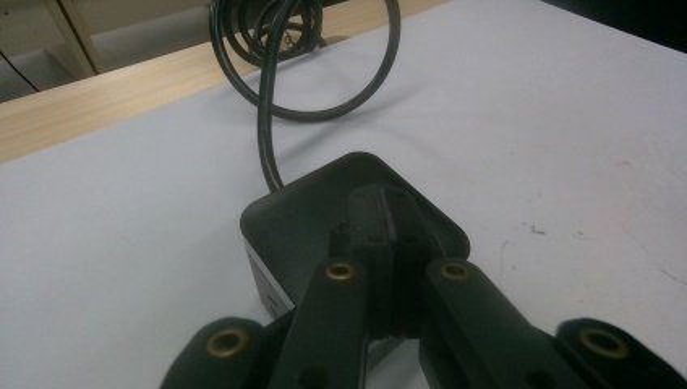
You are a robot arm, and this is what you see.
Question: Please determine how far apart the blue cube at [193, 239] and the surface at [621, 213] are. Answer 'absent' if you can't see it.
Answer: absent

Question: Point to a cube. Answer 'absent' if you can't see it.
Answer: [300, 214]

